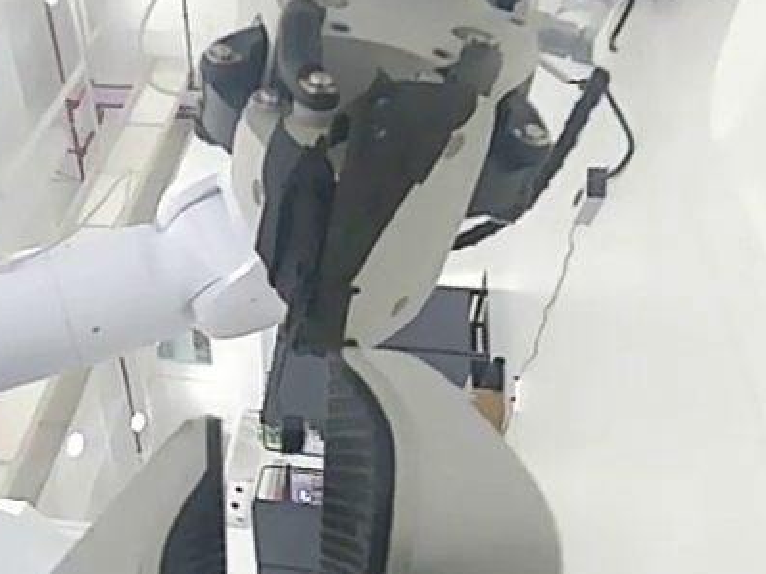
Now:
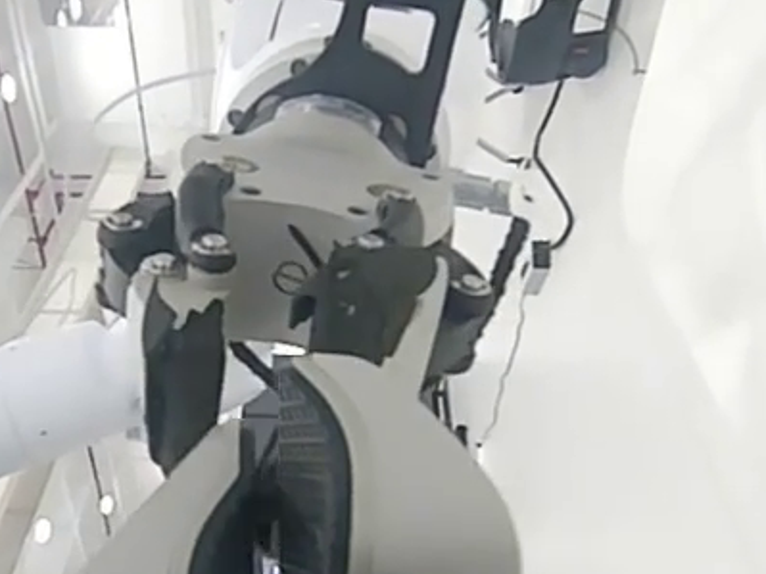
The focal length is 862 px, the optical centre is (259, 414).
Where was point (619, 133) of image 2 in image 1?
[689, 54]
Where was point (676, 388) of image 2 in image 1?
[727, 326]
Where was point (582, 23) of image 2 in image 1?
out of view
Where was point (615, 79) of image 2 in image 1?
out of view
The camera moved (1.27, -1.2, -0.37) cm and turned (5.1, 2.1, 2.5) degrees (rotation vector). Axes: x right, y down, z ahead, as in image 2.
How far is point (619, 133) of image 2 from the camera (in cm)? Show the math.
In image 1: (689, 54)
Lens distortion: small
With the camera's turn undone = (689, 54) rotated by (-5.1, -2.1, -2.5) degrees = (623, 130)
Disparity in x = 623 - 619 = 4 px, too small to triangulate
Estimated depth ~ 262.3 cm
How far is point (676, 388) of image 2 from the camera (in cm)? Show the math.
In image 1: (727, 326)
Lens distortion: small
With the camera's turn undone = (727, 326) rotated by (-5.1, -2.1, -2.5) degrees = (682, 385)
Disparity in x = 682 - 676 = 6 px, too small to triangulate
Estimated depth ~ 214.7 cm
